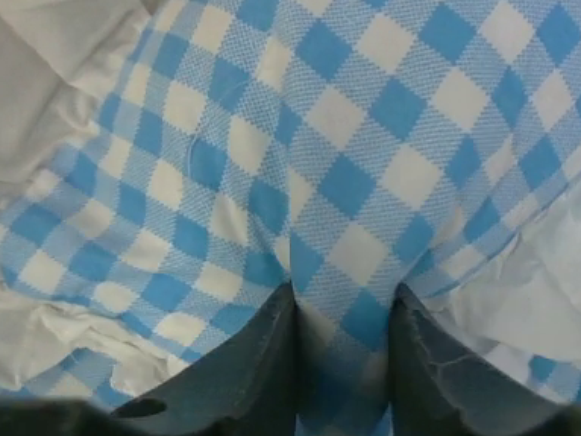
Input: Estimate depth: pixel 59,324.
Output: 0.162 meters
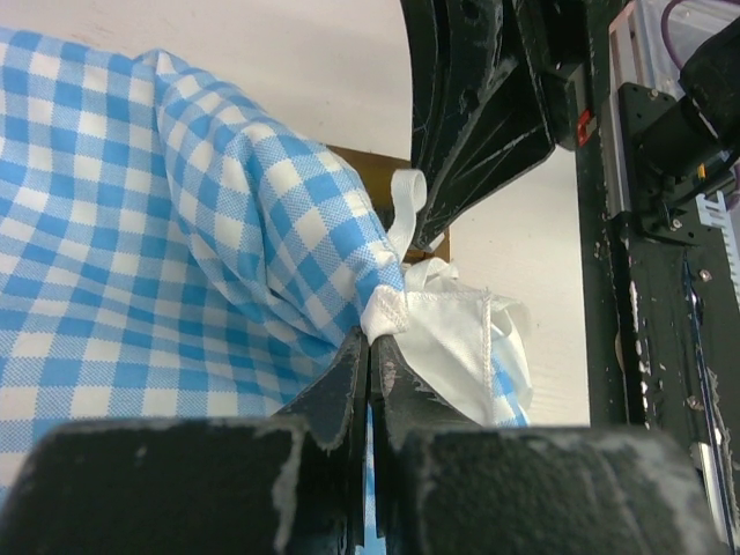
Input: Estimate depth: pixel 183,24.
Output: 0.421 meters
